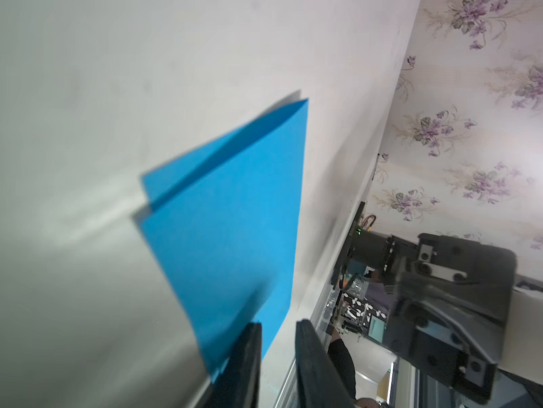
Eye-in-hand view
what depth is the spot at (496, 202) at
Somewhere near 629 millimetres.
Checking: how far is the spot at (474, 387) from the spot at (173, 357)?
Around 213 millimetres, point to point.
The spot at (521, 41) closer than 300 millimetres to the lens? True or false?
False.
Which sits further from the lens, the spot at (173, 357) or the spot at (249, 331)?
It's the spot at (249, 331).
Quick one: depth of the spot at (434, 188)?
Its depth is about 694 millimetres.
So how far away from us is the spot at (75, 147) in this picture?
Somewhere near 30 millimetres.
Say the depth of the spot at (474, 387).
The spot at (474, 387) sits about 159 millimetres away.
